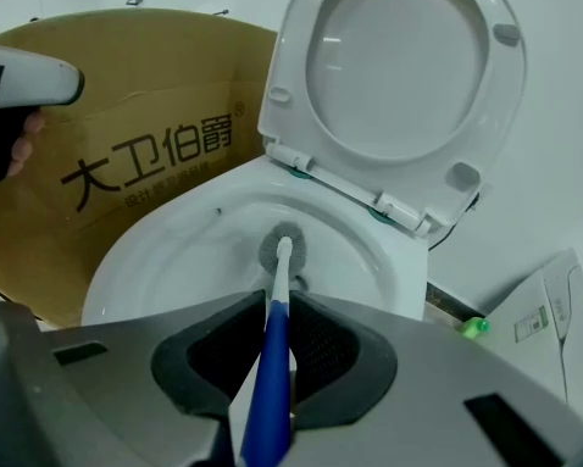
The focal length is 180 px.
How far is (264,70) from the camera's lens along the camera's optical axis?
324mm

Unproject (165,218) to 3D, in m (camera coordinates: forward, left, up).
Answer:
(0.213, 0.167, 0.015)

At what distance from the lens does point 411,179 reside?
22.9 centimetres

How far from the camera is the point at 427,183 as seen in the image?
0.219 metres

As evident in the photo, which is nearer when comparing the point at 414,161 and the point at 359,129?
the point at 414,161

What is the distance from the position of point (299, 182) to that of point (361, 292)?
21.6 cm

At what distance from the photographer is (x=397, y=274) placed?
230 mm

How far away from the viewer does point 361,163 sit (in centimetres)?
25.7

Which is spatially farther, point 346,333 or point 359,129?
point 359,129

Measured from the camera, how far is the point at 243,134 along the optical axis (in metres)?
0.403

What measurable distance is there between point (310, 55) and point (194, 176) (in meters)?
0.321

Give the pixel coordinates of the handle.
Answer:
[272,384]

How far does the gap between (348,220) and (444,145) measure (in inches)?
6.92

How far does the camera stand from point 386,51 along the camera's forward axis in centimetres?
16.0

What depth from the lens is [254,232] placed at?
1.161ft

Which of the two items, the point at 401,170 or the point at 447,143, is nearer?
the point at 447,143

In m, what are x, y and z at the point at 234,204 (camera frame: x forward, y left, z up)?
(0.310, 0.100, 0.050)

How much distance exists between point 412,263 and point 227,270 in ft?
0.990
